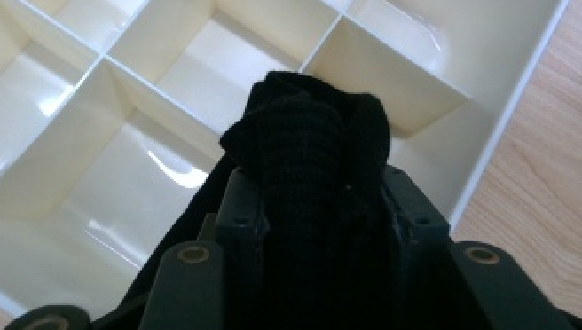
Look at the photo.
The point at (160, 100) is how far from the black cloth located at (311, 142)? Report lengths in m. around 0.074 meters
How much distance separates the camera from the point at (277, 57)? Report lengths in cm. around 18.7 centimeters
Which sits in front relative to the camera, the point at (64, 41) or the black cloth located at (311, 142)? the black cloth located at (311, 142)
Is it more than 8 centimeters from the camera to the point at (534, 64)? yes
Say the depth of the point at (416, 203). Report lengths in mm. around 82 millimeters
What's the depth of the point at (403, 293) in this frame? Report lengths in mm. around 75 millimeters
